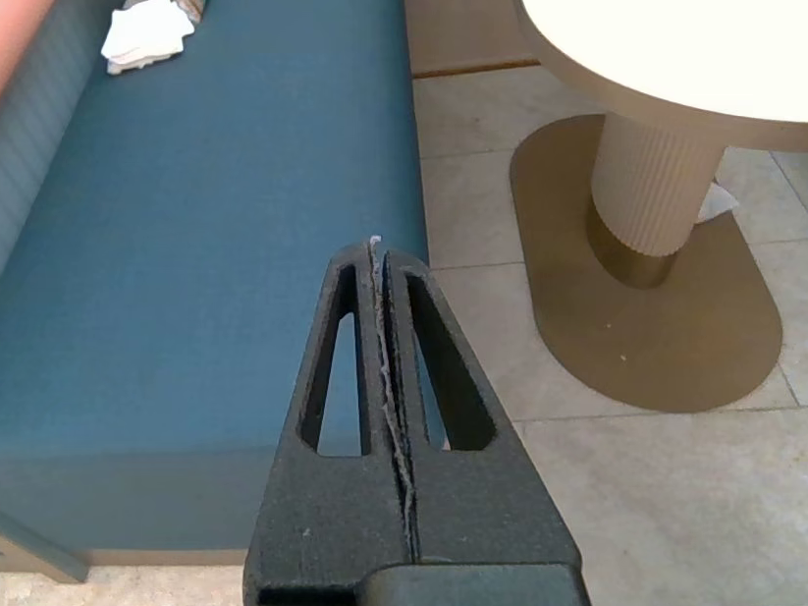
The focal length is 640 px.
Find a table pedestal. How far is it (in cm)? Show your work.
Pixel: (651, 297)
Endpoints: (532, 299), (740, 229)
Size in the image = √((740 - 532)² + (299 - 229)²) = 219 px
True size ≈ 40.5 cm
Depth = focal length · true size / size in the image = 640 · 40.5 / 219 = 118.4 cm
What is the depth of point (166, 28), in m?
1.067
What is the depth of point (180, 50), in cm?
105.5
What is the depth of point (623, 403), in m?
1.011
